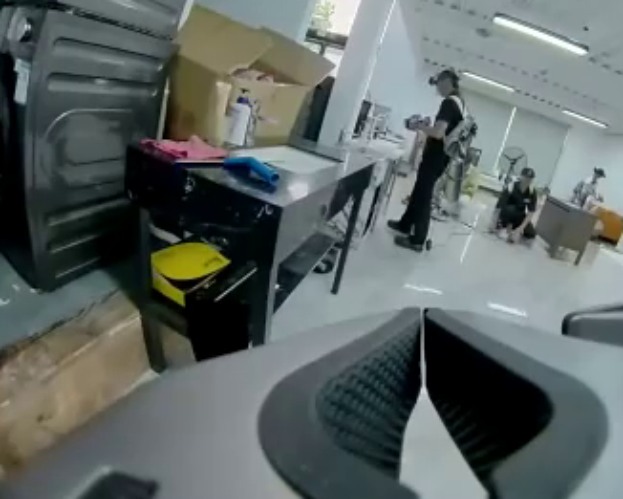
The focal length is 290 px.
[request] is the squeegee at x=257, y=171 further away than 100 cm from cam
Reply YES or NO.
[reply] NO
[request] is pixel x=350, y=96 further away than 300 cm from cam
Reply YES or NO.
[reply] NO
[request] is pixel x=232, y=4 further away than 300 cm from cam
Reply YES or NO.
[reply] NO
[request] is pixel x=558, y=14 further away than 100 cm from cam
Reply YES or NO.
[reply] YES
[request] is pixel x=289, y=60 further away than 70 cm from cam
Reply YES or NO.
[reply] YES
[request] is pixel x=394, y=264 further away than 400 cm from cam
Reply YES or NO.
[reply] NO
